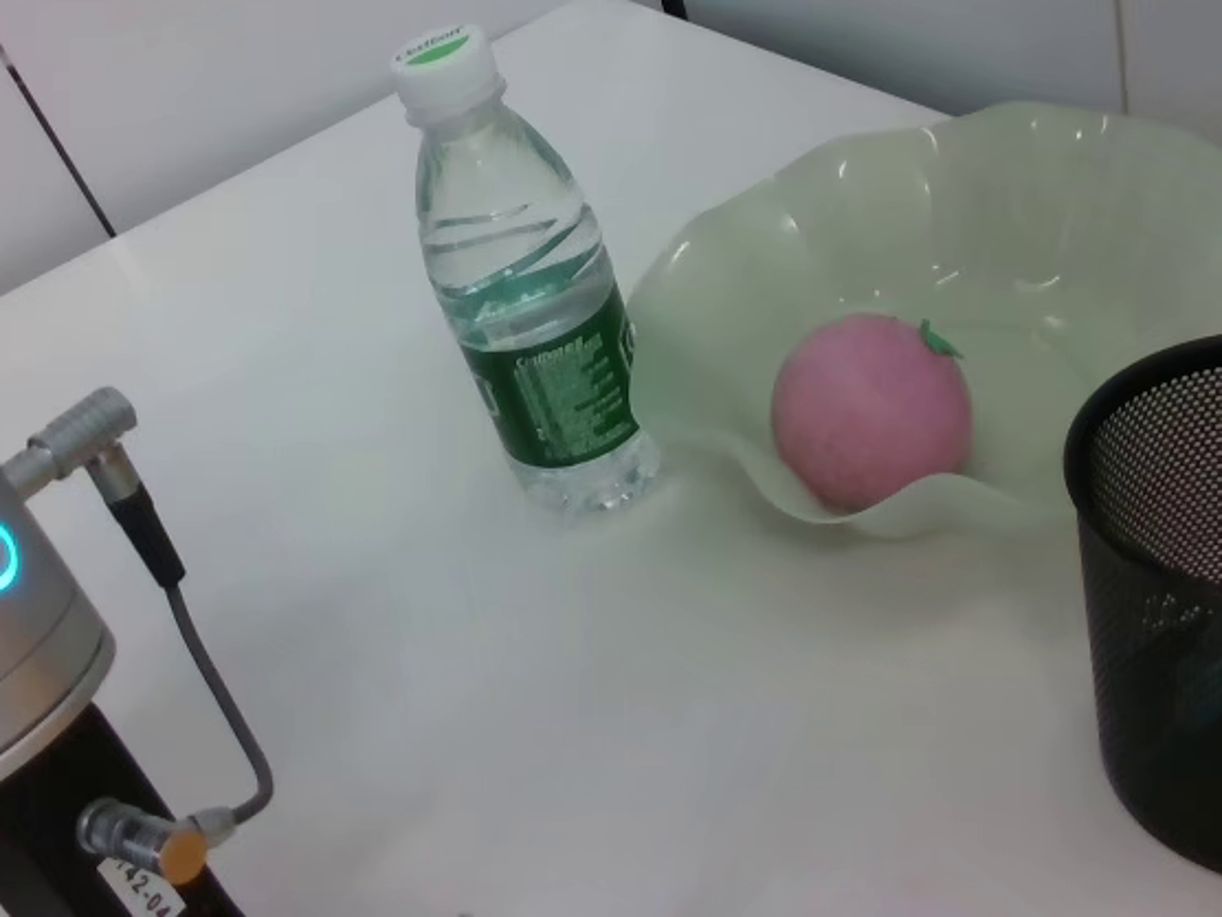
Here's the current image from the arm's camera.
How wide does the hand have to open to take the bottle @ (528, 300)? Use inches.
2.3 in
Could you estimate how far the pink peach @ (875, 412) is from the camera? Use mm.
406 mm
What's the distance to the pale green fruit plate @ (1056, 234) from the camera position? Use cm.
49.3 cm
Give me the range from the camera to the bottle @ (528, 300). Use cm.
43.2 cm
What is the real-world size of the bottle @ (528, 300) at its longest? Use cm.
17.9 cm
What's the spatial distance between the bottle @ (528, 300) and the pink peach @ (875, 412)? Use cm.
11.5 cm
